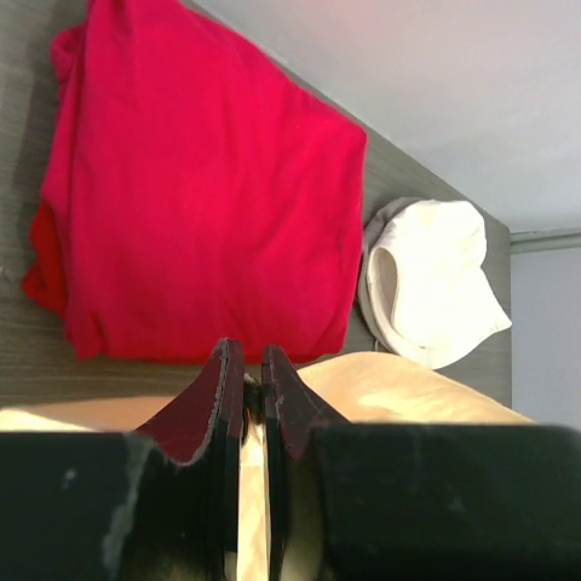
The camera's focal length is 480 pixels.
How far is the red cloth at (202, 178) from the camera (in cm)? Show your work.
Real size ≈ 21.6 cm
Endpoints: (182, 359), (220, 25)
Apparent size = √((220 - 182)² + (359 - 25)²) = 336 px
Distance from the camera = focal length · real size / apparent size = 480 · 21.6 / 336 = 30.9 cm
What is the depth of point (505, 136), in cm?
52.4
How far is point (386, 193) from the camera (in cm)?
54.1
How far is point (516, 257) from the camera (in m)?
0.883
